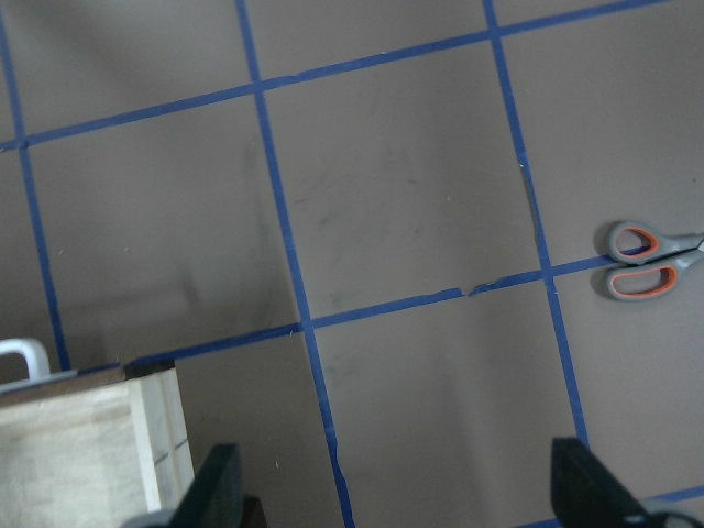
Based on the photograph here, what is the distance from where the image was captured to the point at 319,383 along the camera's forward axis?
50.2 centimetres

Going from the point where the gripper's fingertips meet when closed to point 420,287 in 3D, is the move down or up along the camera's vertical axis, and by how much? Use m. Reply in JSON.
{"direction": "up", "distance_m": 0.037}

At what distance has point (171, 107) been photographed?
506 mm

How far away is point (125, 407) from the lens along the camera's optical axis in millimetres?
389

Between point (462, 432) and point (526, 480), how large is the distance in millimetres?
77

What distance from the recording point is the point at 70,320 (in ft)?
1.668

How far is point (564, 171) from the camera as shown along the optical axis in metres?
0.497

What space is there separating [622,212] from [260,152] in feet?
1.175

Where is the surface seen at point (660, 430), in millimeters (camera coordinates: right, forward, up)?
(298, 494, -160)

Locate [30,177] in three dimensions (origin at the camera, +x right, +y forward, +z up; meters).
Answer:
(-0.323, 0.509, 0.089)

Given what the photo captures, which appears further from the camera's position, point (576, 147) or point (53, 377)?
point (576, 147)

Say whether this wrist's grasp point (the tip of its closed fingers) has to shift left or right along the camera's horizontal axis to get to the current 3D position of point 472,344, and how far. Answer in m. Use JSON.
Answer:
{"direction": "right", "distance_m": 0.104}

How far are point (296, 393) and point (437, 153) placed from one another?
0.895 feet

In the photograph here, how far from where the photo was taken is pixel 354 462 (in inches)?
19.72

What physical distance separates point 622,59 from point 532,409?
1.154ft

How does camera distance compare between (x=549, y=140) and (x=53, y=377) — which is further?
(x=549, y=140)

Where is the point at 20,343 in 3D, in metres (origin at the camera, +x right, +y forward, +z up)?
(-0.235, 0.359, -0.055)

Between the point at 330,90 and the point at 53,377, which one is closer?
the point at 53,377

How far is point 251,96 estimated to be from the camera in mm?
504

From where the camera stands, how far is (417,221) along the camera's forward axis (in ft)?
1.640

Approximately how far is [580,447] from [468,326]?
366mm

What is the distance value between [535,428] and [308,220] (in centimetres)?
30.0

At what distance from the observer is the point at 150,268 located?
0.506 meters

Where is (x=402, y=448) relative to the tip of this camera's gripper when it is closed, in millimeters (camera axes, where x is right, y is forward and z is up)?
(35, 339, -121)

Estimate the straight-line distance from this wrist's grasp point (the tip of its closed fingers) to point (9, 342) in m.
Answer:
0.325
